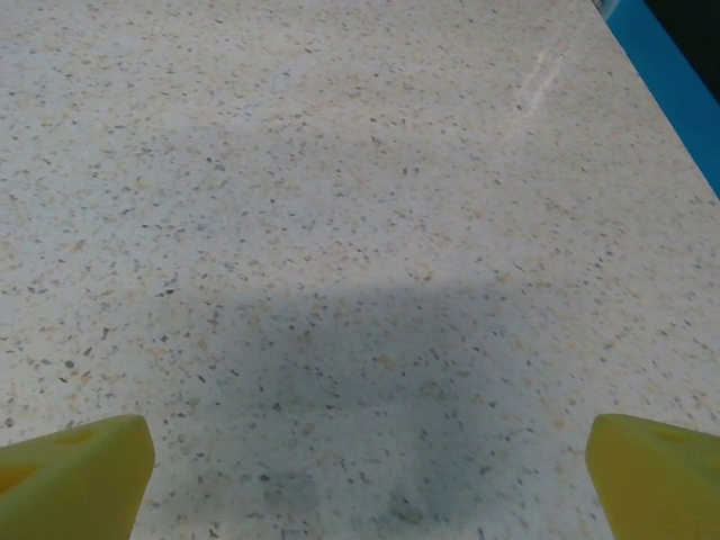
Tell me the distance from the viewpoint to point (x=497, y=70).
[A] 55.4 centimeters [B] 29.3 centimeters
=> B
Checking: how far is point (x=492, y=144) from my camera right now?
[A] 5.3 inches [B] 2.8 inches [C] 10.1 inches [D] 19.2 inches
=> C
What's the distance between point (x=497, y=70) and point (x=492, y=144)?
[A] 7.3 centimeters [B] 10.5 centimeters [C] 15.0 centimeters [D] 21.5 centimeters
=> A
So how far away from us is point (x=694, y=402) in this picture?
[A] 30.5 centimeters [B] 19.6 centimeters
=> B
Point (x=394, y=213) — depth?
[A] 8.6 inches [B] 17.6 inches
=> A
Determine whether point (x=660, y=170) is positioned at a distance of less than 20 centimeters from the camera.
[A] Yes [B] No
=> B
